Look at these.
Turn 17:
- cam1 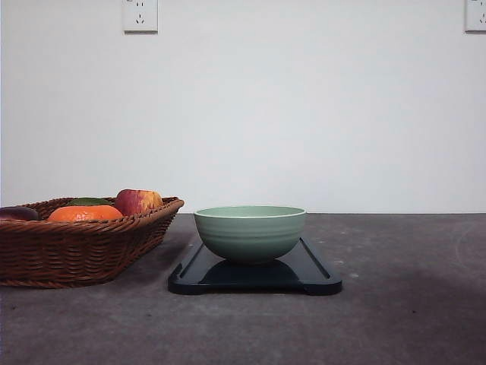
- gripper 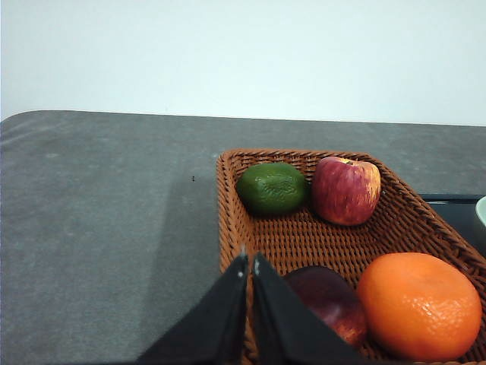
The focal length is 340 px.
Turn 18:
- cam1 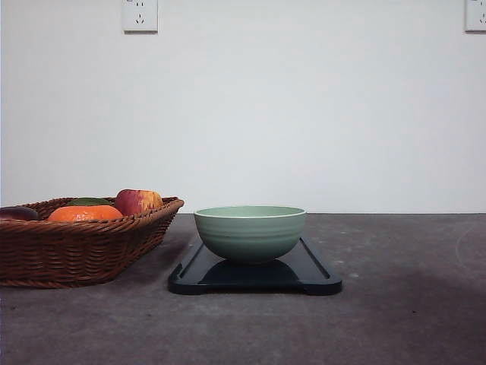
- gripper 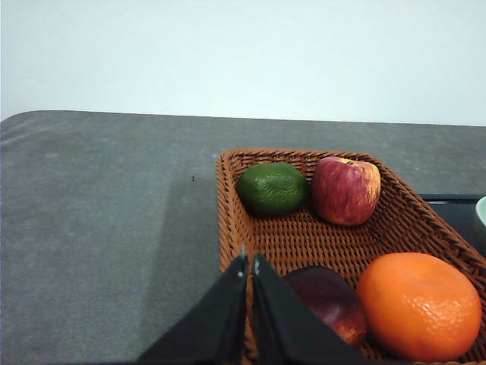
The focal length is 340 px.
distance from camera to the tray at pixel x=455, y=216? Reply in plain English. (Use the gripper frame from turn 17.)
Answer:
It's roughly 0.428 m from the lens.
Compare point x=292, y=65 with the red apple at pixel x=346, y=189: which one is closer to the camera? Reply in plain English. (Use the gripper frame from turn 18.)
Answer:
The red apple at pixel x=346, y=189 is nearer.
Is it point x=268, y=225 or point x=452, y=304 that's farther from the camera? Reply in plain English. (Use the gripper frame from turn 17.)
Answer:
Point x=268, y=225, by depth.
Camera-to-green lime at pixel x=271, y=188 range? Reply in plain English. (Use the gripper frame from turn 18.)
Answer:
Estimated at 0.355 m.
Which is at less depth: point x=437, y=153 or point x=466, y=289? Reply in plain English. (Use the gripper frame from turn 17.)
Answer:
Pretty sure it's point x=466, y=289.
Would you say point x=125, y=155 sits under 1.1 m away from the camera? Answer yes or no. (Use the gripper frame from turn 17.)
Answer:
Yes
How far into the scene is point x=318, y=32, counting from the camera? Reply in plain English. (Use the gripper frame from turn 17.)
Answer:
Close to 0.674 m.
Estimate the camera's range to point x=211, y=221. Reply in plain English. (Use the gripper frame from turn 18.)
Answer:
Estimated at 0.387 m.
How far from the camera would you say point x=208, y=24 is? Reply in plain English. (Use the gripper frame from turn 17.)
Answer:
Roughly 0.649 m from the viewpoint.
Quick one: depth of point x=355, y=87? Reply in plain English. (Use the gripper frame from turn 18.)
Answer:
Looks like 0.731 m.
